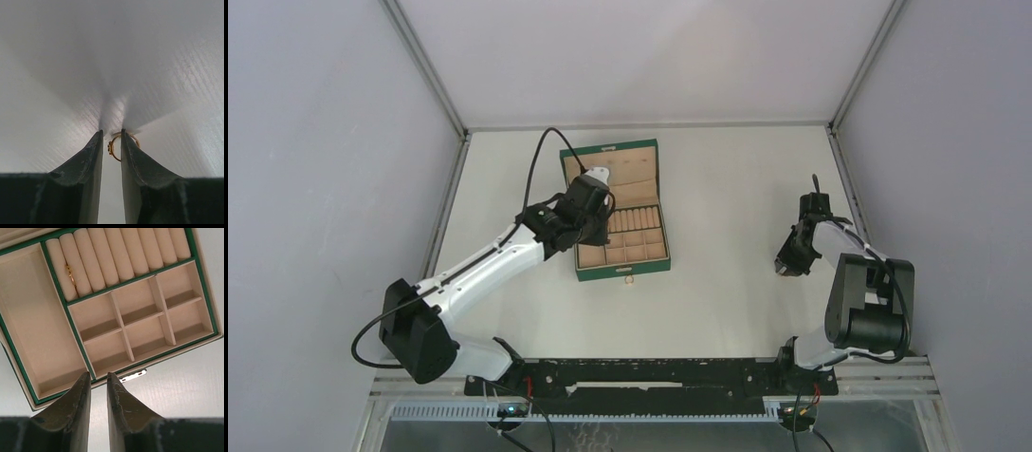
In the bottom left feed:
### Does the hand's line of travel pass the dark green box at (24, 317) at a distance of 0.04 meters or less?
no

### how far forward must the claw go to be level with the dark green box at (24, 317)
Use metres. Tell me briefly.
0.100 meters or so.

